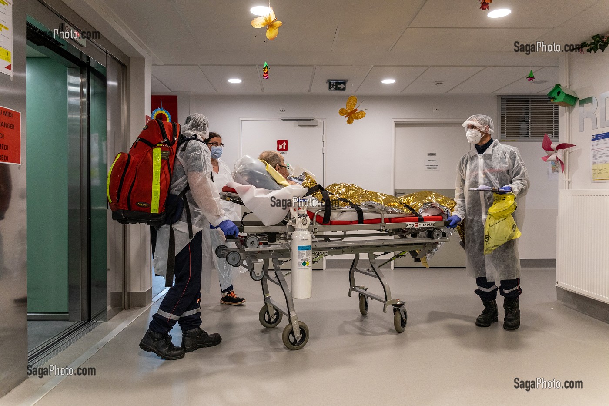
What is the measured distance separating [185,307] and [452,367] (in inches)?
63.0

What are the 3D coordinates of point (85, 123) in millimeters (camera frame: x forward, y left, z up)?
(3053, 1677, 605)

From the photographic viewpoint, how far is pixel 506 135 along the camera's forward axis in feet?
18.0

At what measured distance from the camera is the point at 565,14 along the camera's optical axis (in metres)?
2.86

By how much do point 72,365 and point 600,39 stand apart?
4.48 m

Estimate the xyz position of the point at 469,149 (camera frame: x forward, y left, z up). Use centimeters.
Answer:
(547, -226, 73)

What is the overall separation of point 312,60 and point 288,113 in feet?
5.35

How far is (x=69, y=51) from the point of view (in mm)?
2775

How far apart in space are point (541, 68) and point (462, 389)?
11.6 ft

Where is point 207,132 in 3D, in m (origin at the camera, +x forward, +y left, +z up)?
(2.58, 0.63, 0.46)

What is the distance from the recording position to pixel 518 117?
18.0ft

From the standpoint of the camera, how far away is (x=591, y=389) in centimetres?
205

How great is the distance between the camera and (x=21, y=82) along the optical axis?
2068mm

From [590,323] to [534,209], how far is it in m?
2.70

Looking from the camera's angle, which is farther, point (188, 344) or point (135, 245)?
point (135, 245)

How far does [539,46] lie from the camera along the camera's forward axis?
3.49 m

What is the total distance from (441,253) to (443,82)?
2.25m

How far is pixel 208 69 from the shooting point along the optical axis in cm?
420

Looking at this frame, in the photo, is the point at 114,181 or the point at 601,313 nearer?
the point at 114,181

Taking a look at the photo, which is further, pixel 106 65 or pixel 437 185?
pixel 437 185

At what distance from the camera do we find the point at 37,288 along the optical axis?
10.4 feet

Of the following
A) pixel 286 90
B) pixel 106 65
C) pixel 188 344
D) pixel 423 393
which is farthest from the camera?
pixel 286 90

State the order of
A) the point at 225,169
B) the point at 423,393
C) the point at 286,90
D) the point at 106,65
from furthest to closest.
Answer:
the point at 286,90 > the point at 225,169 > the point at 106,65 > the point at 423,393
